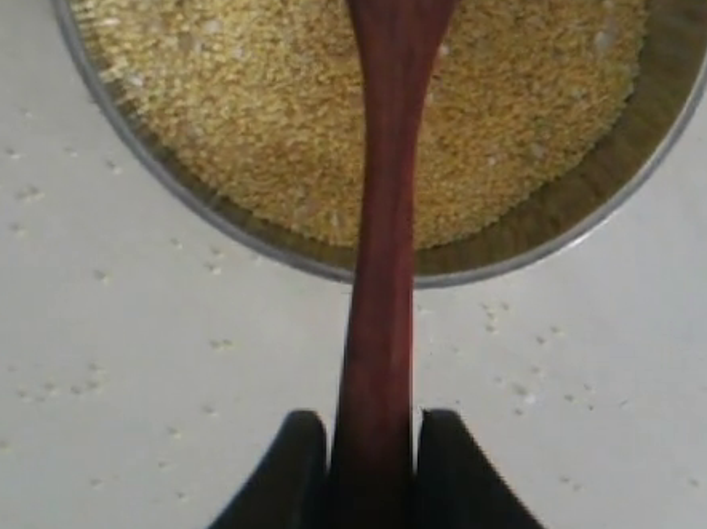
The spot at pixel (248, 421) is at a depth of 9.0in.
The spot at pixel (464, 368) is at a depth of 9.3in.
The spot at pixel (680, 456) is at a depth of 9.8in.
The spot at pixel (455, 384) is at a depth of 9.3in.
The spot at pixel (623, 296) is at a depth of 9.5in.
The spot at pixel (490, 512) is at a depth of 3.4in.
From the viewpoint of this photo, the spot at pixel (482, 497) is 3.5in away.
The vector from the spot at pixel (680, 456) to the spot at pixel (464, 368) has a length of 3.0in.
